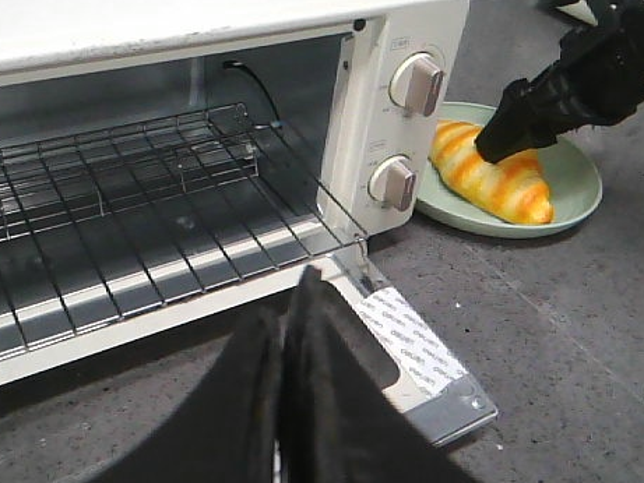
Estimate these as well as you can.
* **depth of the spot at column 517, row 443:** 41.2 cm.
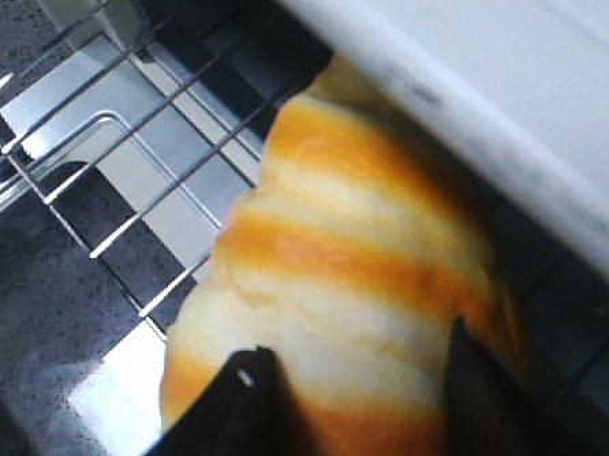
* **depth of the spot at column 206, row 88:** 25.2 cm.
